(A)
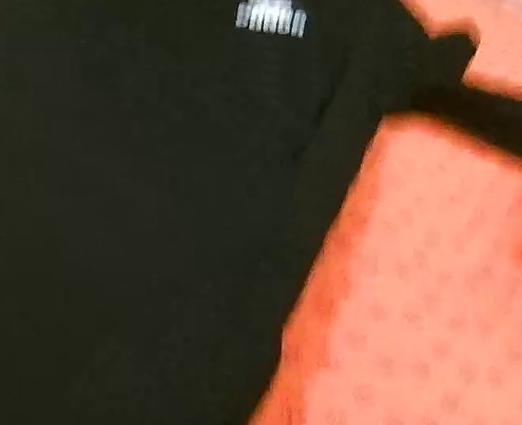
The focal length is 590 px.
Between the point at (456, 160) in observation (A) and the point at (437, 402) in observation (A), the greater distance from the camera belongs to the point at (456, 160) in observation (A).
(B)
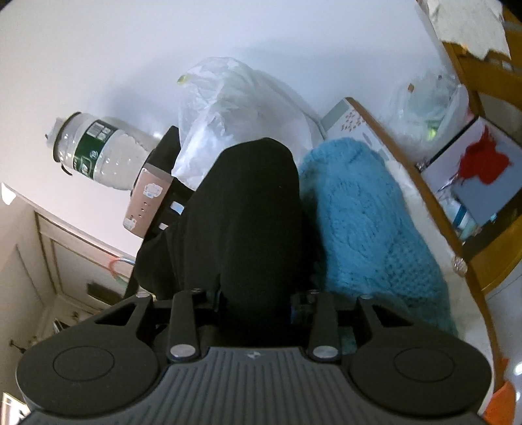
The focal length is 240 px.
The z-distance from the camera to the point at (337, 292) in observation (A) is 27.7 cm.
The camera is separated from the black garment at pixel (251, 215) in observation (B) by 12.4 cm.
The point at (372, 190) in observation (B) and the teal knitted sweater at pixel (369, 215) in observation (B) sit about 2.2 cm from each other.
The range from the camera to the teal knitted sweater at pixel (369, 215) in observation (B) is 14.1 cm.
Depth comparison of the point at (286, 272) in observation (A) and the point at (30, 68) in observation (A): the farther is the point at (30, 68) in observation (A).
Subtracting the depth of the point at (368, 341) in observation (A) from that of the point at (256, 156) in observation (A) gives 5.9 cm.
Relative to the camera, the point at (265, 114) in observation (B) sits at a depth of 41.1 cm.
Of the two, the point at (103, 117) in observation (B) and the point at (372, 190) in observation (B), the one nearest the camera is the point at (372, 190) in observation (B).
